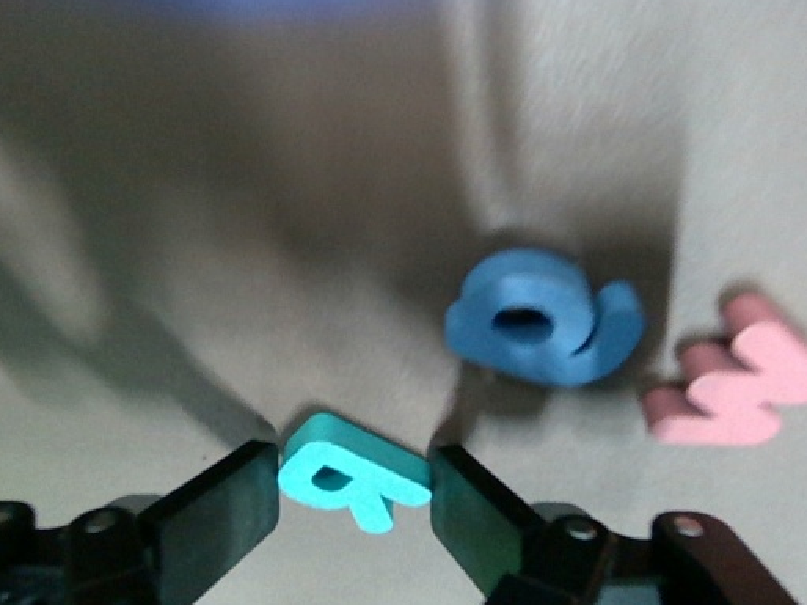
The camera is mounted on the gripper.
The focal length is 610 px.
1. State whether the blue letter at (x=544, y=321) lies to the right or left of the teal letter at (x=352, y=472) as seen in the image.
Right.
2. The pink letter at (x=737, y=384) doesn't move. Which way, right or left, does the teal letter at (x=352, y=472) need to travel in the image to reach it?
Right.
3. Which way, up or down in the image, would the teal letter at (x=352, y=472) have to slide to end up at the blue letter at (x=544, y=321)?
Up.
